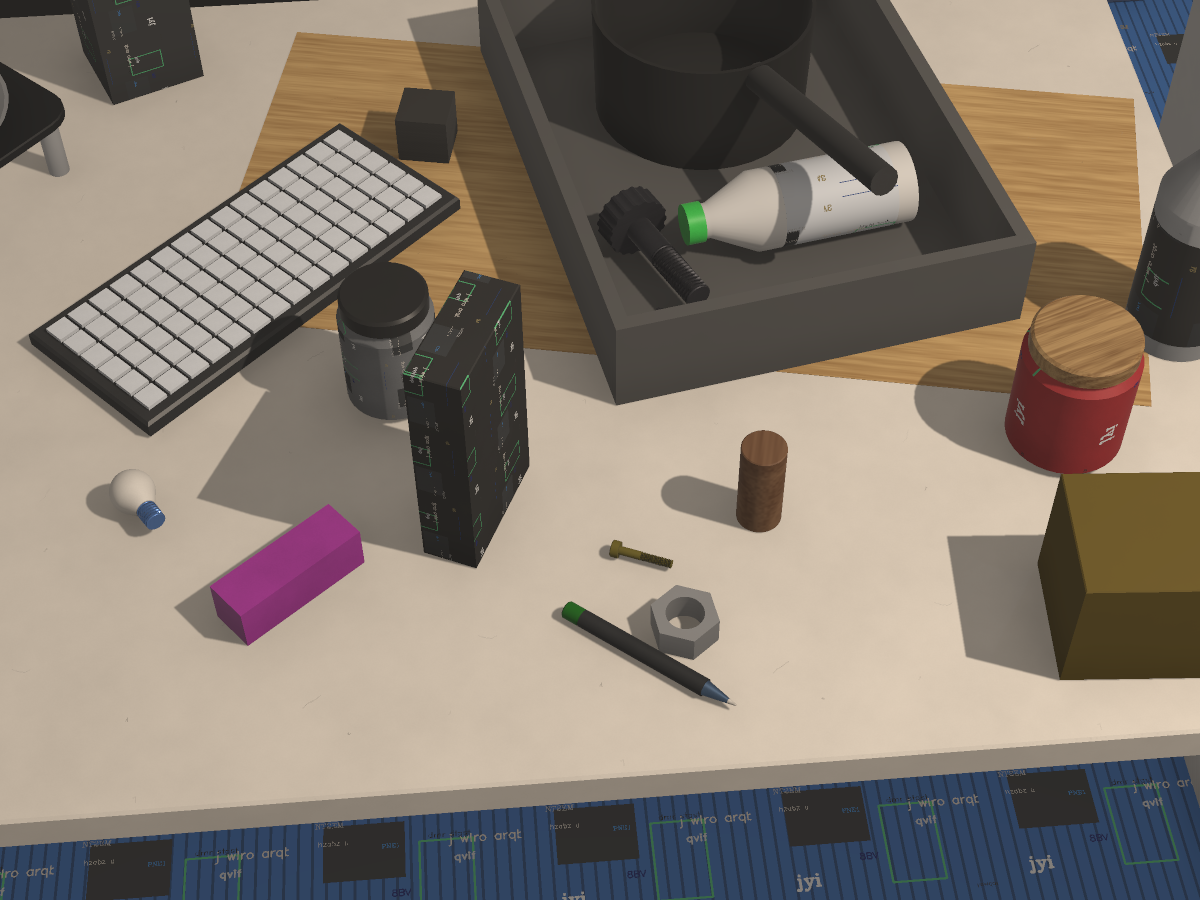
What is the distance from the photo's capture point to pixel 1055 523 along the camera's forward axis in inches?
48.88

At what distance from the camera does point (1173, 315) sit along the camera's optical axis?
4.514 feet

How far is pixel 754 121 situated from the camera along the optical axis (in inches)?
59.36

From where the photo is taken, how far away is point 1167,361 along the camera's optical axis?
1.408 m

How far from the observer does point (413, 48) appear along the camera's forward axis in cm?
163.6

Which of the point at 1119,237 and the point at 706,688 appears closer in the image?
the point at 706,688

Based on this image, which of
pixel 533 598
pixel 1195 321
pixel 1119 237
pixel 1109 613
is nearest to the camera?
pixel 1109 613

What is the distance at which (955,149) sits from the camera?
145.8cm

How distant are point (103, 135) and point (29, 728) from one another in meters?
0.544

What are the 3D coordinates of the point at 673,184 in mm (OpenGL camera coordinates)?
(56, 201, -1524)

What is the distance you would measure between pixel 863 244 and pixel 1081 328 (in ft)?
0.768

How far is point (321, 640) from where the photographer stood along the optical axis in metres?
1.260

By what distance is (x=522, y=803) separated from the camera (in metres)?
1.211

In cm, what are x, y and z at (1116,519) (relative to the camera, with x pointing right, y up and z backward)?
(30.9, -4.2, -120.1)

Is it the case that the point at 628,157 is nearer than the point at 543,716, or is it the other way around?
the point at 543,716

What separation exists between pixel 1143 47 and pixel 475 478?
168.6 centimetres

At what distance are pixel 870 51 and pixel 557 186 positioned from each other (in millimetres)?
320
